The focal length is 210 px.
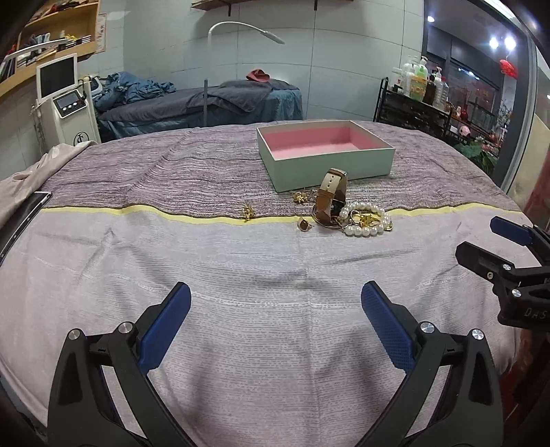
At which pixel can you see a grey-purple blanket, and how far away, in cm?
(172, 172), 32.7 cm

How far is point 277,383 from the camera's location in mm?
112

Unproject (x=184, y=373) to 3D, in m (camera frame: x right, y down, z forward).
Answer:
(-0.063, 0.106, 0.110)

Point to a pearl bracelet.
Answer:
(365,224)

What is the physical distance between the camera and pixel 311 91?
4.175ft

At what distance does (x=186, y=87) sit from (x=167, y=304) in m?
2.114

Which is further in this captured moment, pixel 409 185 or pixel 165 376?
pixel 409 185

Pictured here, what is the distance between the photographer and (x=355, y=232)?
0.216m

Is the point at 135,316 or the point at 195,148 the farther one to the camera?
the point at 195,148

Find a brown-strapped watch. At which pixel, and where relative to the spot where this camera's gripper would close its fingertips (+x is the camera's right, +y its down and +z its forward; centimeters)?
(329, 199), offset (5.6, -5.7, 7.7)

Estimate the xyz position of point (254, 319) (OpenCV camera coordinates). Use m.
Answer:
(-0.015, 0.074, 0.148)

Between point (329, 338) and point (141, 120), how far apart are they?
1489mm

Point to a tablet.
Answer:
[17,220]

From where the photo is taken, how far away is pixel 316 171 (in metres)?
0.278

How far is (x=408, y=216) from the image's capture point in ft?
0.765

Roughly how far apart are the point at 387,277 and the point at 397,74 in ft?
3.645

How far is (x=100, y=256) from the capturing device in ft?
0.587

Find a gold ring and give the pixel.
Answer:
(303, 224)

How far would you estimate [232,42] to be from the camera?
1184mm

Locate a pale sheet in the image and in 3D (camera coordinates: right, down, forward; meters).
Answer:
(241, 275), at (-0.028, 0.045, 0.174)

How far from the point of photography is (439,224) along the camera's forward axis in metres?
0.216

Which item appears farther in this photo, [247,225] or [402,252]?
[247,225]

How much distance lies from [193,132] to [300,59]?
3.853 ft
